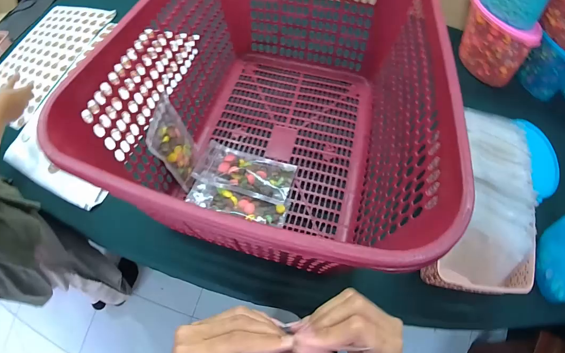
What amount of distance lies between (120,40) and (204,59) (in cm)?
24.2

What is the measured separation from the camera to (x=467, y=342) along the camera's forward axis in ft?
3.599

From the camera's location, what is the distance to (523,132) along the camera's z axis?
521 mm

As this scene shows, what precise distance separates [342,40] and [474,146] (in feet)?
1.146

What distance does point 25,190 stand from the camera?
0.548 m

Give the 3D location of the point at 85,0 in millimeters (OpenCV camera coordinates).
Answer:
(-659, -589, 836)

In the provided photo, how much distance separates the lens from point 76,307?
42.54 inches

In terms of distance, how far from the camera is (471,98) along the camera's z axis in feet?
2.654

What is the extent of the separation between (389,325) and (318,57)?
622mm

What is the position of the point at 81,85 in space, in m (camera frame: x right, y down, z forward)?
(-0.228, -0.099, 0.309)

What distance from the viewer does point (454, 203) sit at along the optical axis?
0.253 meters

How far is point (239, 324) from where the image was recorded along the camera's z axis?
0.196m

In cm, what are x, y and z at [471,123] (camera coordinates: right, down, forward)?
(34.4, -8.0, 51.0)

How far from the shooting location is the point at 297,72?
702mm

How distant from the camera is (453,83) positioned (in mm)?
315

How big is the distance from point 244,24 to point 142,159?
38.6cm
